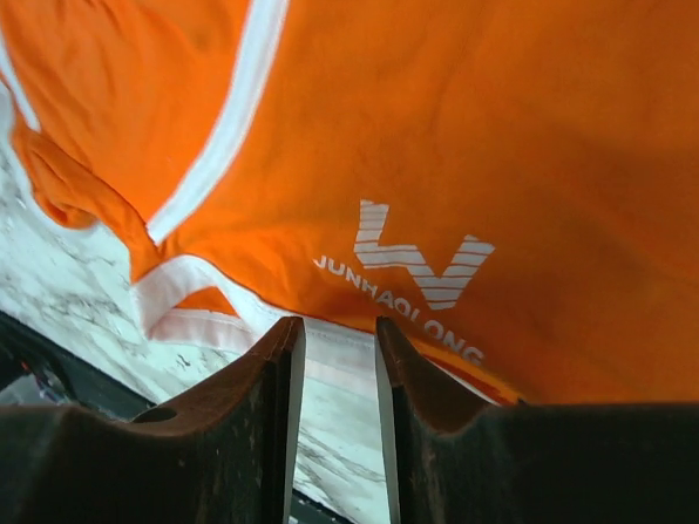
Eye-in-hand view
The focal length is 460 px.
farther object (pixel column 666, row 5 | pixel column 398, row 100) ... pixel column 398, row 100
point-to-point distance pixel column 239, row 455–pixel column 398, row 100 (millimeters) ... 80
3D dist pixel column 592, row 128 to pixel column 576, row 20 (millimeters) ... 20
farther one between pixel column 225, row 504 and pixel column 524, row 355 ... pixel column 524, row 355
